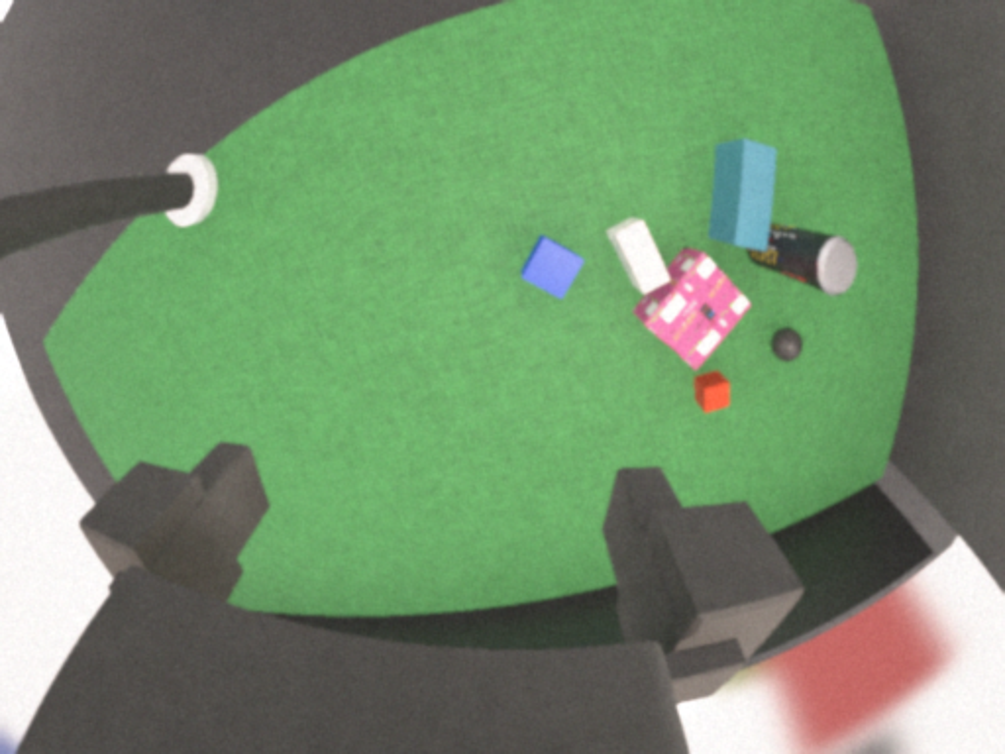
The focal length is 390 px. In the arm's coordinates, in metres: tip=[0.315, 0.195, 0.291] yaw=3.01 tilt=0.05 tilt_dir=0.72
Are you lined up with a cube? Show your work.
Cube: pixel (552, 266)
Going straight down, the gripper lands at: (492, 270)
Error right in the image ≈ 0.057 m
Error up in the image ≈ 0.014 m
Image right, in the arm's axes = (cos(yaw), sin(yaw)) = (cos(3.01), sin(3.01)) = (-0.991, 0.131)
Image up, in the arm's axes = (-sin(yaw), cos(yaw)) = (-0.131, -0.991)
Move = error right × image right + error up × image up = 0.057 × (-0.991, 0.131) + 0.014 × (-0.131, -0.991) = (-0.058, -0.006) m
Target = tip + move = (0.315, 0.195) + (-0.058, -0.006) = (0.257, 0.189) m
Distance to move = √((-0.058)² + (-0.006)²) = 0.058 m
Lined up (within 0.02 m)? 0.058 ≥ 0.02, so no
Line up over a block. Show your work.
Block: pixel (638, 254)
Going straight down, the gripper lands at: (492, 270)
Error right in the image ≈ 0.138 m
Error up in the image ≈ 0.032 m
Image right, in the arm's axes = (cos(yaw), sin(yaw)) = (cos(3.01), sin(3.01)) = (-0.991, 0.131)
Image up, in the arm's axes = (-sin(yaw), cos(yaw)) = (-0.131, -0.991)
Move = error right × image right + error up × image up = 0.138 × (-0.991, 0.131) + 0.032 × (-0.131, -0.991) = (-0.141, -0.014) m
Target = tip + move = (0.315, 0.195) + (-0.141, -0.014) = (0.174, 0.181) m
Distance to move = √((-0.141)² + (-0.014)²) = 0.142 m
Lined up before the move (within 0.02 m)? 0.142 ≥ 0.02, so no
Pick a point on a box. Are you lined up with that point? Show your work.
Box: pixel (691, 307)
Going straight down, the gripper lands at: (492, 270)
Error right in the image ≈ 0.199 m
Error up in the image ≈ -0.012 m
Image right, in the arm's axes = (cos(yaw), sin(yaw)) = (cos(3.01), sin(3.01)) = (-0.991, 0.131)
Image up, in the arm's axes = (-sin(yaw), cos(yaw)) = (-0.131, -0.991)
Move = error right × image right + error up × image up = 0.199 × (-0.991, 0.131) + (-0.012) × (-0.131, -0.991) = (-0.196, 0.038) m
Target = tip + move = (0.315, 0.195) + (-0.196, 0.038) = (0.119, 0.233) m
Distance to move = √((-0.196)² + 0.038²) = 0.200 m
Lined up (within 0.02 m)? 0.200 ≥ 0.02, so no
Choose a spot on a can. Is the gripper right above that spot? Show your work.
Can: pixel (807, 258)
Going straight down, the gripper lands at: (492, 270)
Error right in the image ≈ 0.277 m
Error up in the image ≈ 0.063 m
Image right, in the arm's axes = (cos(yaw), sin(yaw)) = (cos(3.01), sin(3.01)) = (-0.991, 0.131)
Image up, in the arm's axes = (-sin(yaw), cos(yaw)) = (-0.131, -0.991)
Move = error right × image right + error up × image up = 0.277 × (-0.991, 0.131) + 0.063 × (-0.131, -0.991) = (-0.283, -0.026) m
Target = tip + move = (0.315, 0.195) + (-0.283, -0.026) = (0.032, 0.169) m
Distance to move = √((-0.283)² + (-0.026)²) = 0.284 m
Lined up (within 0.02 m)? 0.284 ≥ 0.02, so no
